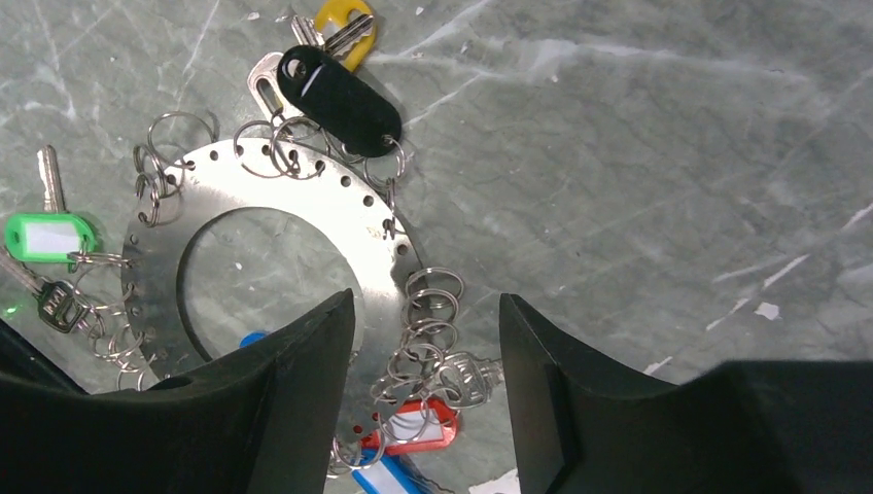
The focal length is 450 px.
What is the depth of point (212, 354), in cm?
20.6
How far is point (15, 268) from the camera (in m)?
0.212
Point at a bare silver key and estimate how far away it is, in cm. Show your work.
Location: (49, 174)
Edges: (47, 145), (55, 213)
Size in the image = sqrt((55 - 47)^2 + (213 - 145)^2) = 68 px
Actual size ≈ 2.9 cm
Depth = focal length * actual size / size in the image = 450 * 2.9 / 68 = 19.2 cm
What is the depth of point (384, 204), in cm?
17.1
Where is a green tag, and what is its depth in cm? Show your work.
Location: (46, 236)
Edges: (50, 213), (50, 261)
Size in the image = 261 - 213 = 48 px
Actual size ≈ 2.3 cm
Depth = focal length * actual size / size in the image = 450 * 2.3 / 48 = 21.6 cm
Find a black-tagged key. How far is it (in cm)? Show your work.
Location: (319, 86)
Edges: (320, 123), (357, 78)
Size in the image = sqrt((357 - 320)^2 + (123 - 78)^2) = 58 px
Actual size ≈ 2.1 cm
Depth = focal length * actual size / size in the image = 450 * 2.1 / 58 = 16.3 cm
